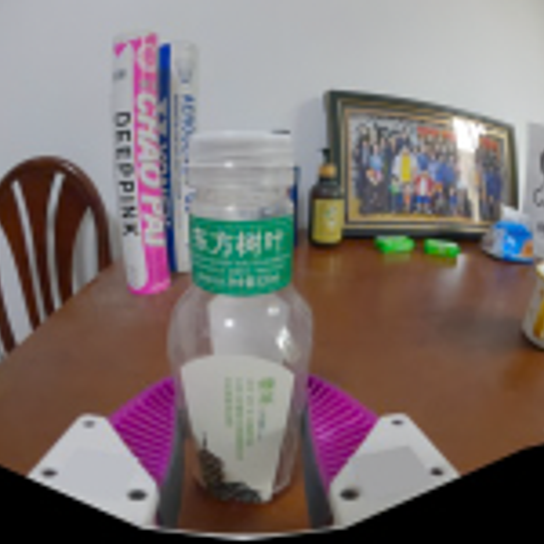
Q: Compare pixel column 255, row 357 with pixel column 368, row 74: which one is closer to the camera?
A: pixel column 255, row 357
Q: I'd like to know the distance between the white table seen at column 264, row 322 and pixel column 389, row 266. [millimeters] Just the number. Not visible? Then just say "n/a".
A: n/a
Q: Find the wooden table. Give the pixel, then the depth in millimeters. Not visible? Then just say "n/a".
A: column 418, row 357, 304 millimeters
